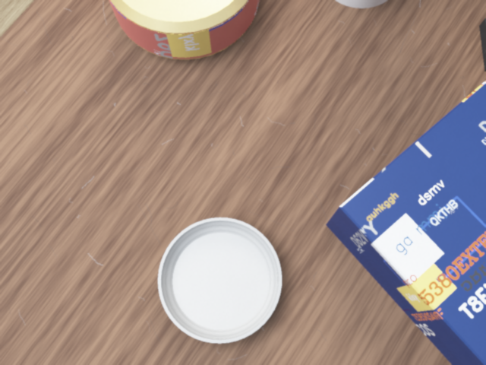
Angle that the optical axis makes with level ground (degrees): 74
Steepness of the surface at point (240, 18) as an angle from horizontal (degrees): 90
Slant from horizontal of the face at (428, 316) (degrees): 90
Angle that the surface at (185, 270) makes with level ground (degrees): 0
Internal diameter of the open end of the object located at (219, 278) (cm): 6
